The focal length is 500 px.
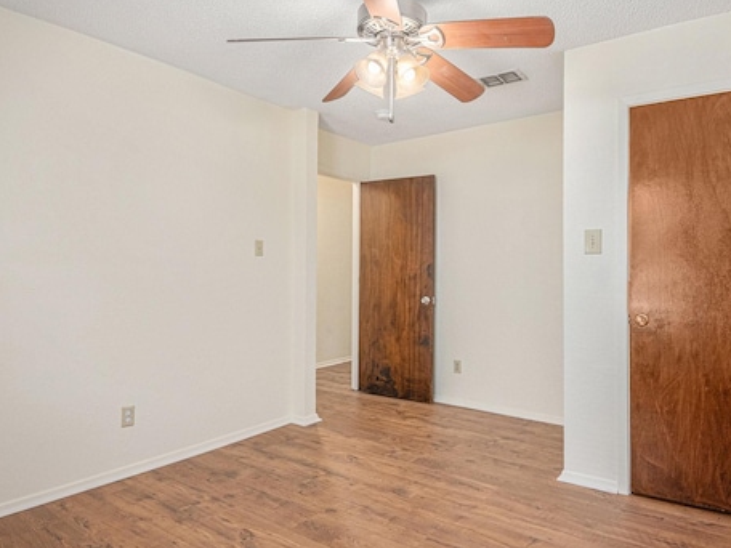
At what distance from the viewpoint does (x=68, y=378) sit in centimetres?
286

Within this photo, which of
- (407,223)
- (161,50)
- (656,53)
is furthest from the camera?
(407,223)

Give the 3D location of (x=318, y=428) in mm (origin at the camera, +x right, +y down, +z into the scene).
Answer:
(-340, 1161, 3884)

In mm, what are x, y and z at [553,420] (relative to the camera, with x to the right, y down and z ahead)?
(1490, 1154, 3849)

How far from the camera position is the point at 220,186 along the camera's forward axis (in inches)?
140

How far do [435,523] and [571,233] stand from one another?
1678 mm

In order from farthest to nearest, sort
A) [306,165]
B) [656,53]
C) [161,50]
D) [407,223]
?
1. [407,223]
2. [306,165]
3. [161,50]
4. [656,53]

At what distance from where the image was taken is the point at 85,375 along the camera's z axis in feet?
9.59

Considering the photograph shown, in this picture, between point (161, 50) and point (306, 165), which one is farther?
point (306, 165)

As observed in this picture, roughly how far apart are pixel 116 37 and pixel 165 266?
1.32m

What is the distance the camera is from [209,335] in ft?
11.6

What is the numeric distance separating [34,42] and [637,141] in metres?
3.16

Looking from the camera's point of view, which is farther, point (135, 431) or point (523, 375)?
point (523, 375)

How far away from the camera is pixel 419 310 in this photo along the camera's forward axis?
463 centimetres

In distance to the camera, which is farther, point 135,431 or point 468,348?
point 468,348

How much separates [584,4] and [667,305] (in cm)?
155

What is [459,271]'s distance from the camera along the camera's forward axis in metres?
4.48

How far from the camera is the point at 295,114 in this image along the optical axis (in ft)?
13.3

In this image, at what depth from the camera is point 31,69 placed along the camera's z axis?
8.85 feet

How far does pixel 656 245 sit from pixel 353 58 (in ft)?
6.64

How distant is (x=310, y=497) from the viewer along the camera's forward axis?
8.88 feet

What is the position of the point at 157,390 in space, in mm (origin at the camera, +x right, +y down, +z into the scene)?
(-1253, 706, 3258)

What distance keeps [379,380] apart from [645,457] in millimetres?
2721
